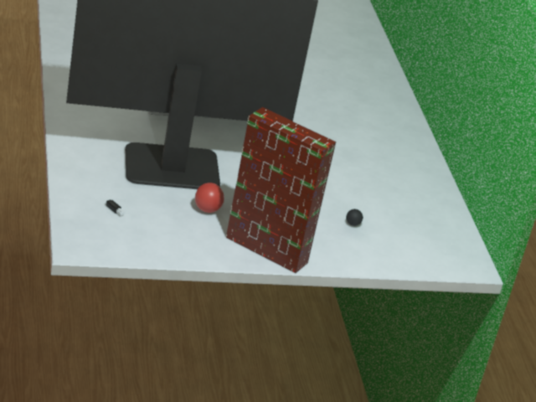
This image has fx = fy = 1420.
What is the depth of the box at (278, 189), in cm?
311.4
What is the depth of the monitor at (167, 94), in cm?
322.1
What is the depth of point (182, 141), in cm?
326.9
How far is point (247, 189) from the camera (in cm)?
305.4
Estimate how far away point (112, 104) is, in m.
3.227
